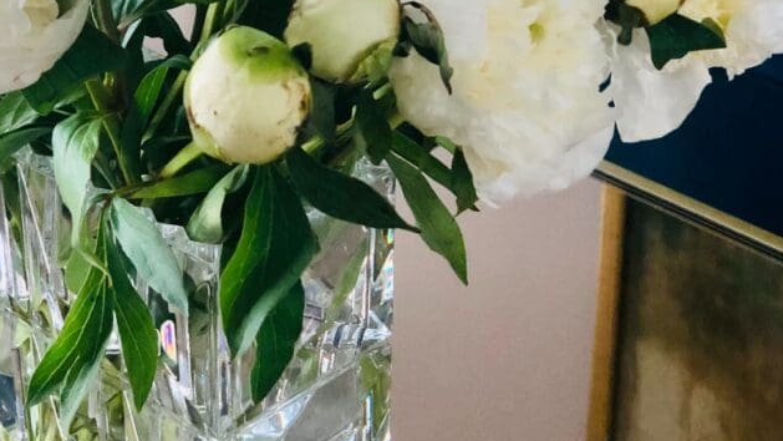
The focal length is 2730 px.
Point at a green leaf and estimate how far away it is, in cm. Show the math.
Position in the image: (263, 257)
Opposite edges: (235, 351), (286, 181)
Size in the image = √((286 - 235)² + (351 - 181)²) = 177 px
Real size ≈ 6.0 cm
Distance from the camera = focal length × real size / size in the image = 2730 × 6.0 / 177 = 92.5 cm
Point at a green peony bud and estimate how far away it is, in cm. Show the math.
Position in the image: (245, 96)
Opposite edges: (243, 161), (250, 26)
Size in the image = √((250 - 243)² + (161 - 26)²) = 135 px
Real size ≈ 4.2 cm
Distance from the camera = focal length × real size / size in the image = 2730 × 4.2 / 135 = 84.9 cm
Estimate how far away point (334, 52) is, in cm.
85.5
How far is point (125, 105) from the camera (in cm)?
97.6
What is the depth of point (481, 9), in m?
0.84
